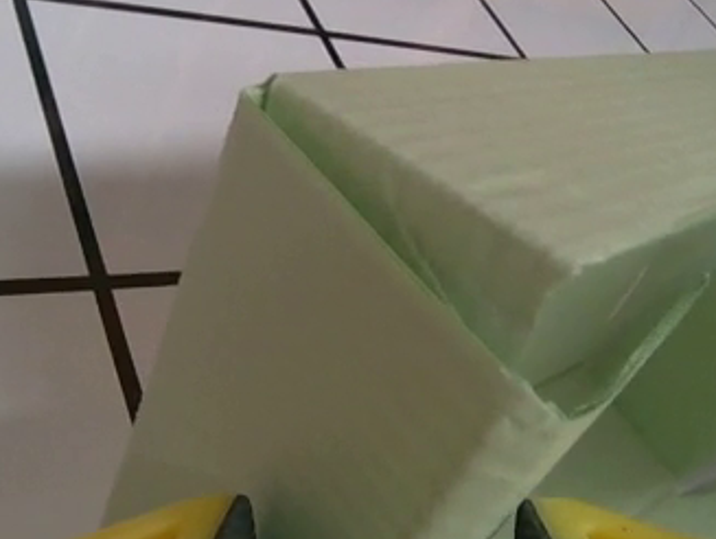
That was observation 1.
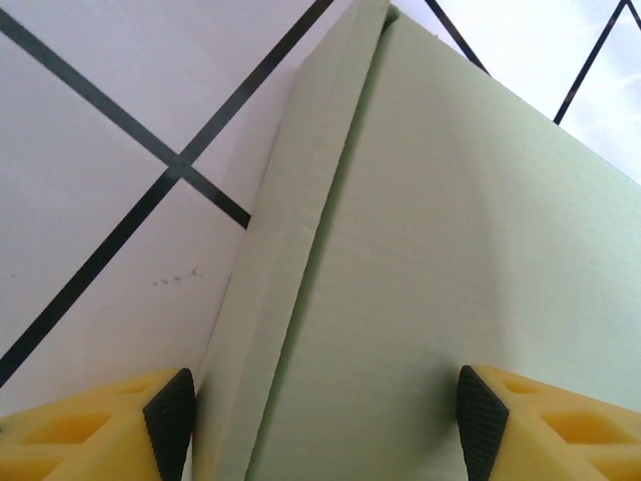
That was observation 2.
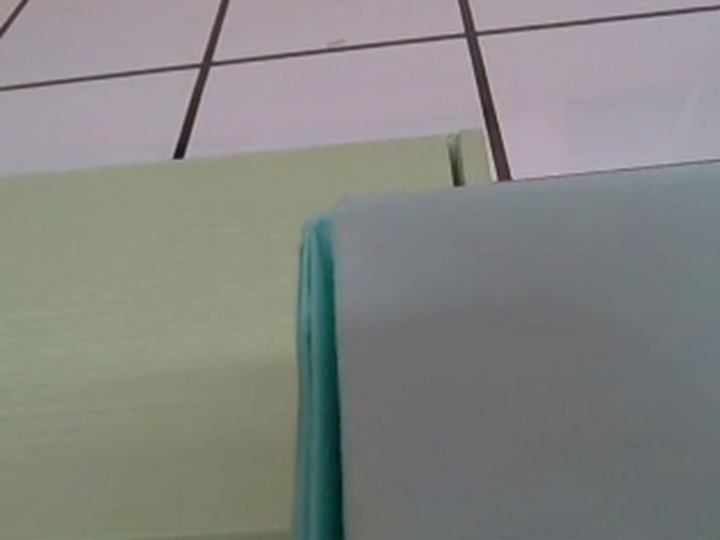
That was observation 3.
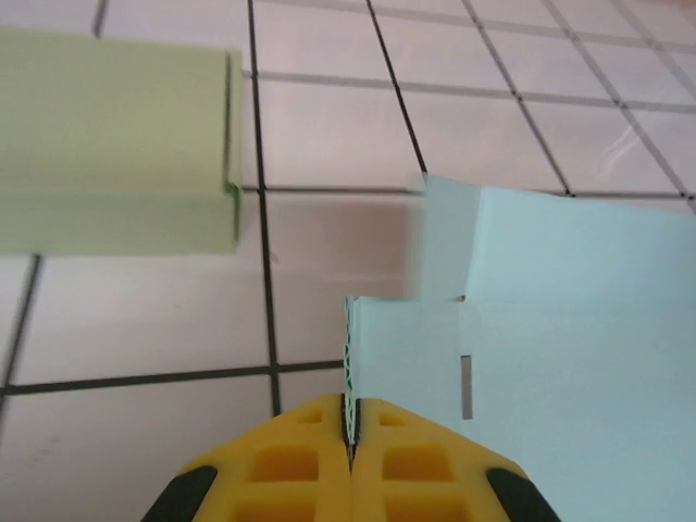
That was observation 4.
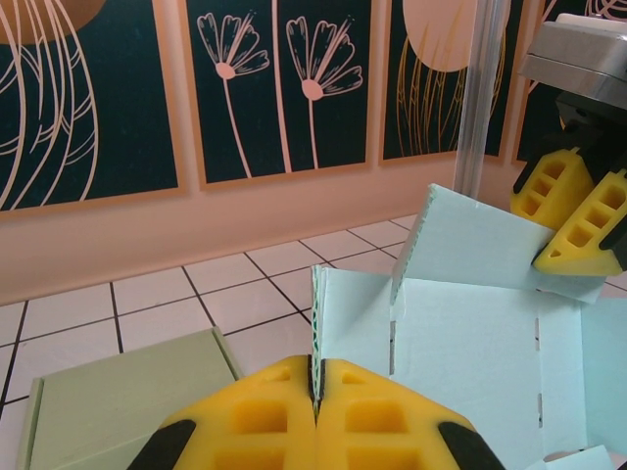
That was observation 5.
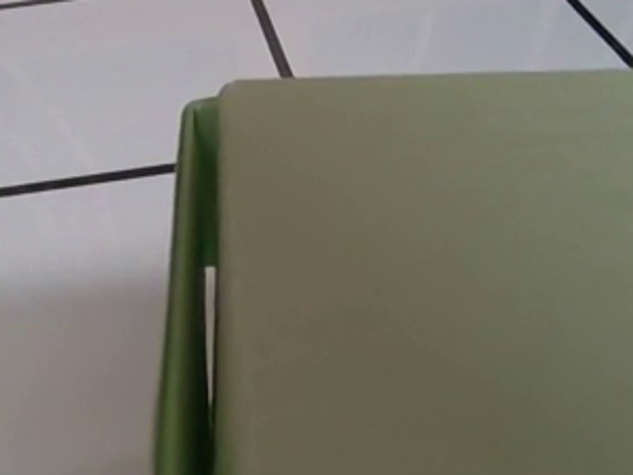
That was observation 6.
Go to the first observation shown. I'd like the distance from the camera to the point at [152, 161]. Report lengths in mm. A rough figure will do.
Around 216 millimeters
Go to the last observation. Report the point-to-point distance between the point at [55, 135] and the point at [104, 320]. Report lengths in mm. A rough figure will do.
Around 71 millimeters
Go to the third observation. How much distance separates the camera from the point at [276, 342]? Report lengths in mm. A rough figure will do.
Around 154 millimeters
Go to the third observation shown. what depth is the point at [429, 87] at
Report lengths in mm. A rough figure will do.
Around 304 millimeters
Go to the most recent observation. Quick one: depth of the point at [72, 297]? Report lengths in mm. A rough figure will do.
Around 182 millimeters
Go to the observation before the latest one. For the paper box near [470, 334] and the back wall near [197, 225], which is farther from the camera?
The back wall
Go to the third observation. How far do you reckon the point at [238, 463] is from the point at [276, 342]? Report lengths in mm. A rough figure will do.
Around 25 millimeters
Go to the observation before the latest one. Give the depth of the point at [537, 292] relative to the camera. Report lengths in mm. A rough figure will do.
Around 227 millimeters
